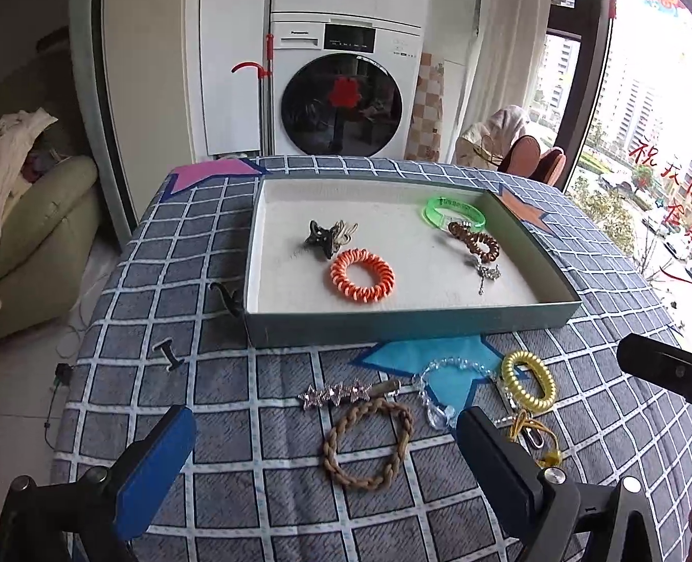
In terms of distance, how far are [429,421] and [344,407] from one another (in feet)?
0.181

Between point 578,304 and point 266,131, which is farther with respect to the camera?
point 266,131

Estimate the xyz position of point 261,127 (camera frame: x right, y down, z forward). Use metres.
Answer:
(-0.281, -0.540, 0.973)

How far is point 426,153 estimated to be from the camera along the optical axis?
1.422 meters

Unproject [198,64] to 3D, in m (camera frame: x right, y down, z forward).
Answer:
(-0.530, -0.843, 0.893)

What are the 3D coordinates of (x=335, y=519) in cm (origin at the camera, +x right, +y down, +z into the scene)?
(-0.3, 12.4, 13.1)

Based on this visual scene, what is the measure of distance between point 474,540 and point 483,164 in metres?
1.148

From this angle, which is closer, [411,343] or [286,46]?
[411,343]

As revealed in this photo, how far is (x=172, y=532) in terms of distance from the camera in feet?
0.362

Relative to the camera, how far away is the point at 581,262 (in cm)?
36.2

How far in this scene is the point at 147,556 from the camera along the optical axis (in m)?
0.095

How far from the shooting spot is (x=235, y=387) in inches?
7.26

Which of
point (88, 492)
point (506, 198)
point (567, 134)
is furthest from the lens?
point (567, 134)

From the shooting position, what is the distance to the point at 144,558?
0.094 metres

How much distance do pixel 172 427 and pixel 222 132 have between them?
132.3cm

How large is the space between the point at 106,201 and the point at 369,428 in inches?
51.94

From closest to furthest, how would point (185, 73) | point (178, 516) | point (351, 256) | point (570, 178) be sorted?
1. point (178, 516)
2. point (351, 256)
3. point (185, 73)
4. point (570, 178)

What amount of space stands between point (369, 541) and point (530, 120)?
1.261 meters

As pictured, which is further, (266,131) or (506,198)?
(266,131)

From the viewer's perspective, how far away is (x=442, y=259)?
0.996ft

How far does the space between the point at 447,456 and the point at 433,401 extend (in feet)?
0.126

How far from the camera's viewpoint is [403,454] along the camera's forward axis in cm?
15.7

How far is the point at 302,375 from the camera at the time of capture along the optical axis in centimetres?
19.6
